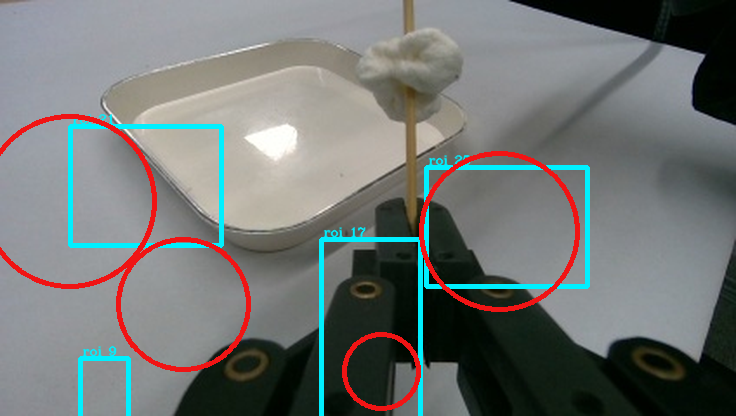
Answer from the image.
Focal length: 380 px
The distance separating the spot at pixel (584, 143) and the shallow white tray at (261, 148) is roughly 192 millimetres.
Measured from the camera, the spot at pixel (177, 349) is 118 millimetres away.
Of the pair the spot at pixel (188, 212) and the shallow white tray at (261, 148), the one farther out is the shallow white tray at (261, 148).
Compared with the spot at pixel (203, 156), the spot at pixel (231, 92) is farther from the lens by 47 millimetres.
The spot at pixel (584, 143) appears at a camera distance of 231 millimetres.
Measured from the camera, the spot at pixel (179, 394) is 109 millimetres away.
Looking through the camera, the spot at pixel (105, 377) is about 110 millimetres away.
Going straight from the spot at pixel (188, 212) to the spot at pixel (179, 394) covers 78 millimetres.
